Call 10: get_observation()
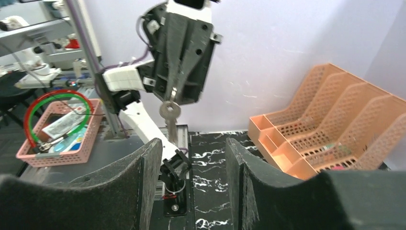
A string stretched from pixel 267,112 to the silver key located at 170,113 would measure seventy-eight centimetres.
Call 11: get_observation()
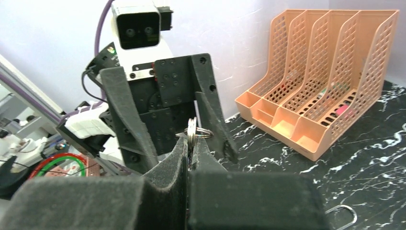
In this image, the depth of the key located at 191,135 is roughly fourteen centimetres.
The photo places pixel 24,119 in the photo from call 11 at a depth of seventy-four centimetres.
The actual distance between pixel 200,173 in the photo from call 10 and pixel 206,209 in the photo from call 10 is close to thirteen centimetres.
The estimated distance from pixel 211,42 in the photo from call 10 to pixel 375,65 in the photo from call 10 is eighty-five centimetres.
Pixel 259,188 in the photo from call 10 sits seven centimetres from the camera.
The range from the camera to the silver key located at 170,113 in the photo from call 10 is twenty centimetres.
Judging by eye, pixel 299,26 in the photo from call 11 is sixty-eight centimetres from the camera.
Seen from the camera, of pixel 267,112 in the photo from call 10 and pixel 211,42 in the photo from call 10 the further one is pixel 267,112 in the photo from call 10.
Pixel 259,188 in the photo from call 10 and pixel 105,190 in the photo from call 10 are five centimetres apart.
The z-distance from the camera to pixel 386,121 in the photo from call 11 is fifty-nine centimetres.
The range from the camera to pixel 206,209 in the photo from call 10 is sixty-two centimetres.
